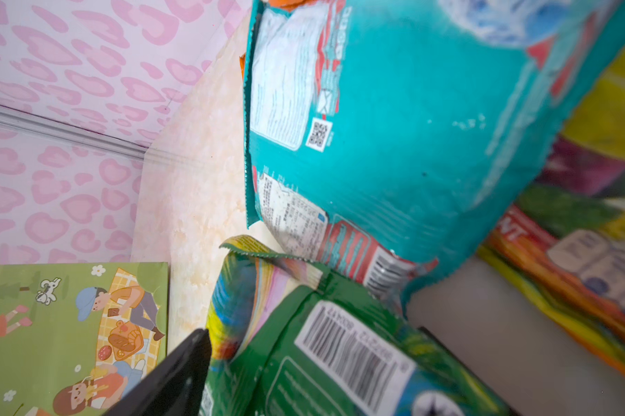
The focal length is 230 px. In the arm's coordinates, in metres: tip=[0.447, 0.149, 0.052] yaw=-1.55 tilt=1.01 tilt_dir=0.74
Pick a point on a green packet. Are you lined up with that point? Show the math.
Green packet: at (301, 374)
Spot straight below the gripper: (305, 342)
Error right in the picture ≈ 0.015 m
Error up in the picture ≈ -0.003 m
Picture right, in the arm's axes = (cos(yaw), sin(yaw)) = (cos(-1.55), sin(-1.55)) = (0.021, -1.000)
Picture up, in the arm's axes = (-sin(yaw), cos(yaw)) = (1.000, 0.021)
Move = error right × picture right + error up × picture up = 0.015 × (0.021, -1.000) + (-0.003) × (1.000, 0.021) = (-0.003, -0.015) m
New position = tip + move = (0.447, 0.149) + (-0.003, -0.015) = (0.444, 0.134) m
Length of the move = √((-0.003)² + (-0.015)²) = 0.015 m
Lined up (within 0.02 m)? 0.015 < 0.02, so yes
